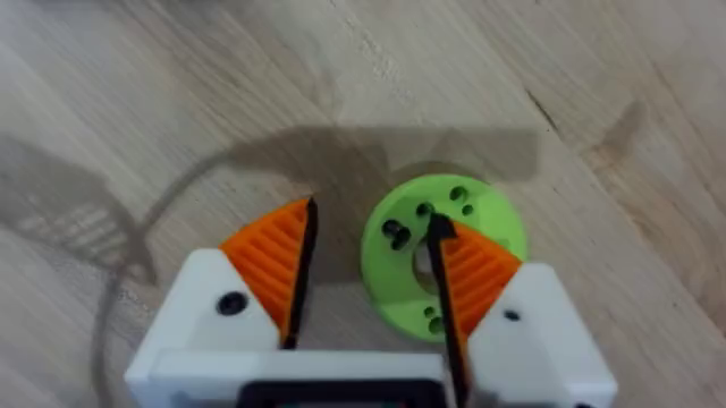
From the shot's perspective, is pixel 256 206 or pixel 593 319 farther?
pixel 593 319

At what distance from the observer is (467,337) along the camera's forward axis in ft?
0.389

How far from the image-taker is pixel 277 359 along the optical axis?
0.326 ft

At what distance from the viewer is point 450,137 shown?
0.223 m

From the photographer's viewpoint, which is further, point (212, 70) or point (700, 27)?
point (700, 27)

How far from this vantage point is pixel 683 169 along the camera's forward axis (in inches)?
9.43

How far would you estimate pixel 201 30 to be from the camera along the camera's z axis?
8.07 inches

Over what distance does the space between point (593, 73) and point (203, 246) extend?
23.0 centimetres

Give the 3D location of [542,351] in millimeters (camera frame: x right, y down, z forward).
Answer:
(47, 41, 111)

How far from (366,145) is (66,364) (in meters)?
0.193

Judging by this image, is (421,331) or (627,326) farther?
(627,326)

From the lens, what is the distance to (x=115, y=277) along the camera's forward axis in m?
0.213

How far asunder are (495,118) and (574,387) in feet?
0.504

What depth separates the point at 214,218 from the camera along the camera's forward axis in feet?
0.705

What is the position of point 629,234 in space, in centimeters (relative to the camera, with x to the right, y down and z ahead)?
(15.1, 2.1, 24.0)

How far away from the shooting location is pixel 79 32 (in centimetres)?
19.9

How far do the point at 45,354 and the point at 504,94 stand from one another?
276 millimetres
